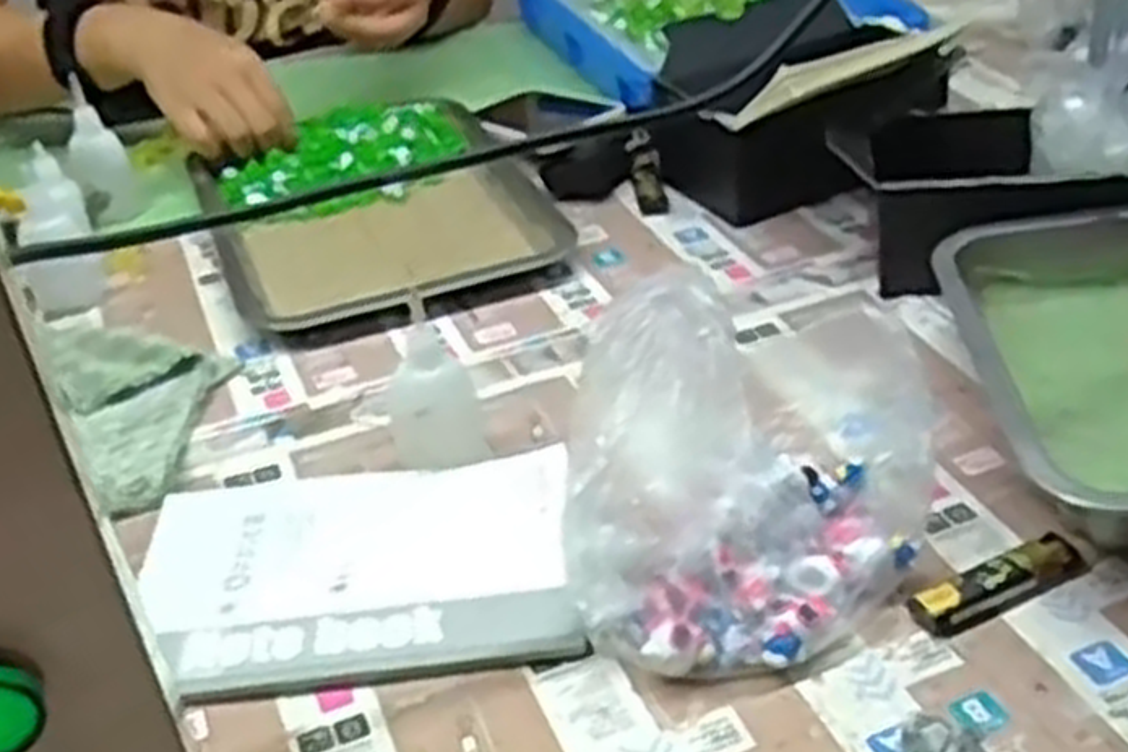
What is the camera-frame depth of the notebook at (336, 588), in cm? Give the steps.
Edges: (143, 606), (563, 551)
True size across the view ≈ 19.2 cm
Size in pixels = √((563 − 143)² + (606 − 551)²) = 424 px
Focal length ≈ 1300 px
Distance from the camera = focal length × true size ÷ size in pixels = 1300 × 19.2 ÷ 424 = 58.9 cm
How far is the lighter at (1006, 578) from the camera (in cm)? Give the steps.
Edges: (915, 621), (1076, 548)
True size across the view ≈ 7.5 cm
Size in pixels = √((1076 − 915)² + (621 − 548)²) = 177 px
Distance from the camera = focal length × true size ÷ size in pixels = 1300 × 7.5 ÷ 177 = 55.1 cm
